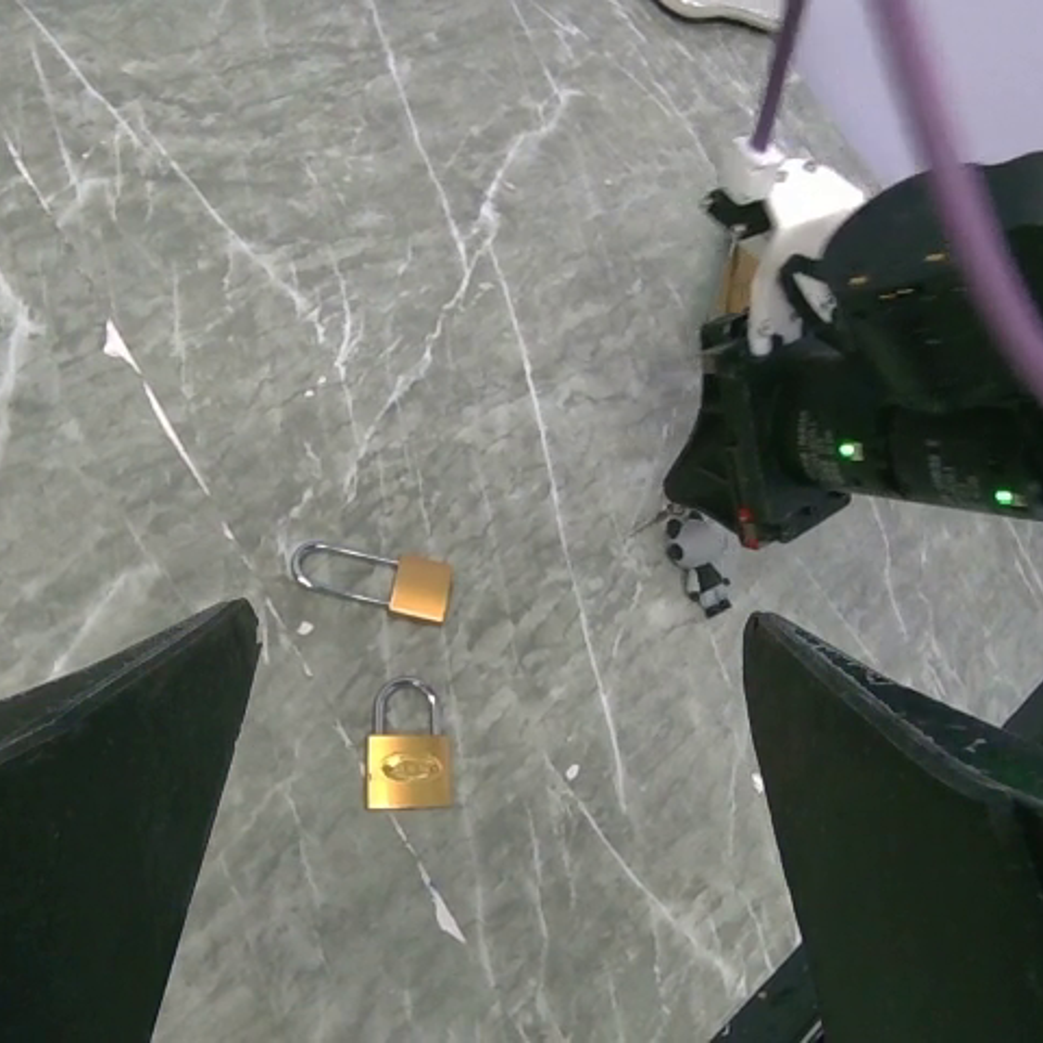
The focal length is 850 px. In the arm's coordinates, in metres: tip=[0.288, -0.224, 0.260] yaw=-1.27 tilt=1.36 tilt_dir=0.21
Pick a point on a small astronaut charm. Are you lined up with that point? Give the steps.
Small astronaut charm: at (698, 544)
Spot straight below the gripper: (292, 811)
Offset right in the image ≈ 0.200 m
Offset up in the image ≈ 0.154 m
Image right, in the arm's axes = (cos(yaw), sin(yaw)) = (cos(-1.27), sin(-1.27)) = (0.296, -0.955)
Image up, in the arm's axes = (-sin(yaw), cos(yaw)) = (0.955, 0.296)
Move = offset right × image right + offset up × image up = 0.200 × (0.296, -0.955) + 0.154 × (0.955, 0.296) = (0.206, -0.145) m
New position = tip + move = (0.288, -0.224) + (0.206, -0.145) = (0.494, -0.369) m
Distance to move = √(0.206² + (-0.145)²) = 0.252 m
Lined up (within 0.02 m)? 0.252 ≥ 0.02, so no
